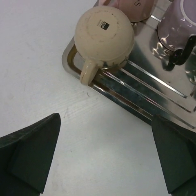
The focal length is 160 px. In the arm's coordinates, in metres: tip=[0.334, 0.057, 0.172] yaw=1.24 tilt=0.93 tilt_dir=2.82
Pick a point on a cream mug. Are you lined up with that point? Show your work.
Cream mug: pixel (104, 34)
Spot straight below the gripper: (109, 111)
Offset right in the image ≈ -0.006 m
Offset up in the image ≈ 0.119 m
Image right, in the arm's axes = (cos(yaw), sin(yaw)) = (cos(1.24), sin(1.24)) = (0.325, 0.946)
Image up, in the arm's axes = (-sin(yaw), cos(yaw)) = (-0.946, 0.325)
Move = offset right · image right + offset up · image up = -0.006 · (0.325, 0.946) + 0.119 · (-0.946, 0.325) = (-0.115, 0.033) m
New position = tip + move = (0.334, 0.057) + (-0.115, 0.033) = (0.219, 0.090) m
Distance to move = √((-0.115)² + 0.033²) = 0.120 m
Lined up (within 0.02 m)? 0.120 ≥ 0.02, so no
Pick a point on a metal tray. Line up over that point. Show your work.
Metal tray: pixel (150, 110)
Spot straight below the gripper: (109, 111)
Offset right in the image ≈ 0.084 m
Offset up in the image ≈ 0.005 m
Image right, in the arm's axes = (cos(yaw), sin(yaw)) = (cos(1.24), sin(1.24)) = (0.325, 0.946)
Image up, in the arm's axes = (-sin(yaw), cos(yaw)) = (-0.946, 0.325)
Move = offset right · image right + offset up · image up = 0.084 · (0.325, 0.946) + 0.005 · (-0.946, 0.325) = (0.023, 0.081) m
New position = tip + move = (0.334, 0.057) + (0.023, 0.081) = (0.357, 0.138) m
Distance to move = √(0.023² + 0.081²) = 0.084 m
Already lined up (within 0.02 m)? 0.084 ≥ 0.02, so no
